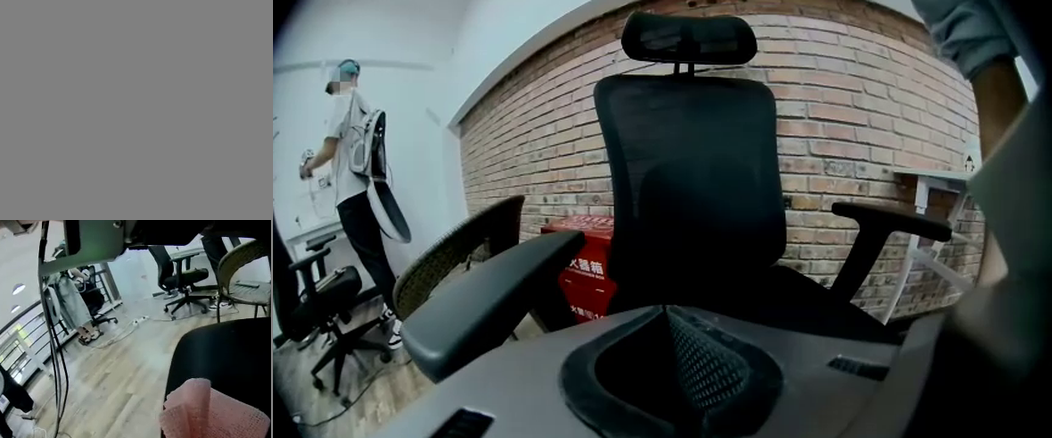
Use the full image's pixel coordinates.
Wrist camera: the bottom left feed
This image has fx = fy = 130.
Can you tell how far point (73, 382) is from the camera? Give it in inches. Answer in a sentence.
From where the picture was taken, point (73, 382) is about 53.5 in away.
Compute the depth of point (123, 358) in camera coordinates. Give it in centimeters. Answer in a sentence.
The distance between the lens and point (123, 358) is 133.2 cm.
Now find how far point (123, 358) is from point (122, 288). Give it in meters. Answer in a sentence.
The distance of point (122, 288) from point (123, 358) is about 3.076 m.
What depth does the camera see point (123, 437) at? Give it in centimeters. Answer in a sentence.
From where the picture was taken, point (123, 437) is about 57.7 cm away.
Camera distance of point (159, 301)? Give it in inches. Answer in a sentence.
The distance from the camera to point (159, 301) is 114.1 in.
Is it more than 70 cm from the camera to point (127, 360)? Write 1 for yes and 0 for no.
1
